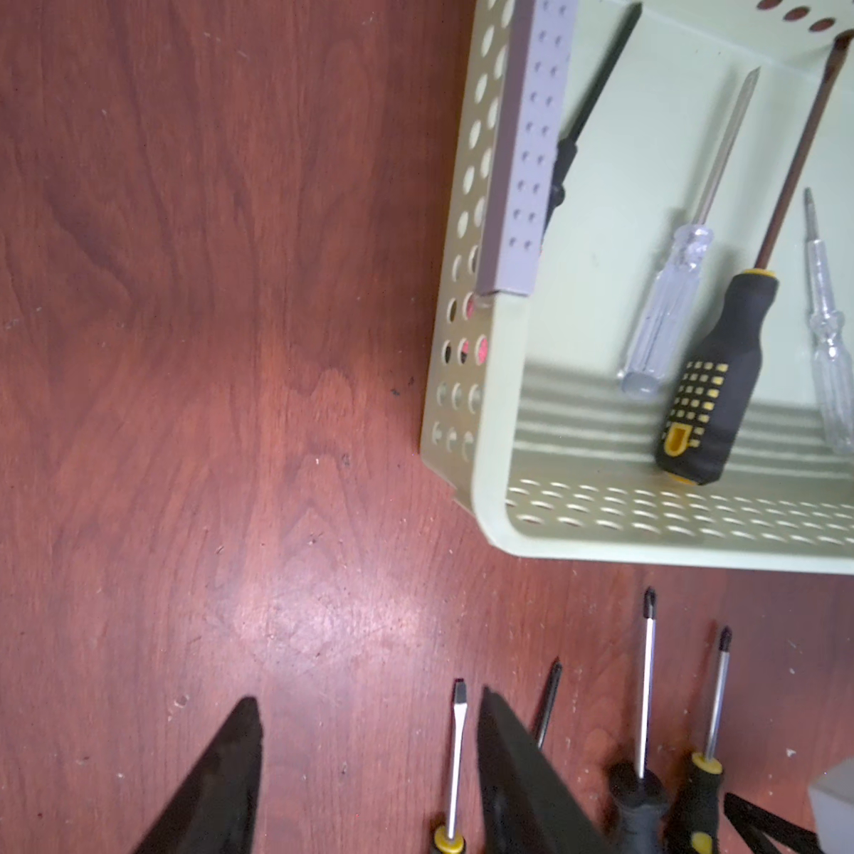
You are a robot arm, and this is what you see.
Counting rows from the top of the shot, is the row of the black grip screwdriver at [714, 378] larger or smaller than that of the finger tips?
smaller
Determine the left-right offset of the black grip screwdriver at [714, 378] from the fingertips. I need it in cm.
15.5 cm to the right
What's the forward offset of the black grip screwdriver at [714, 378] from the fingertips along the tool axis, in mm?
around 144 mm
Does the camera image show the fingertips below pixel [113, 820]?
no
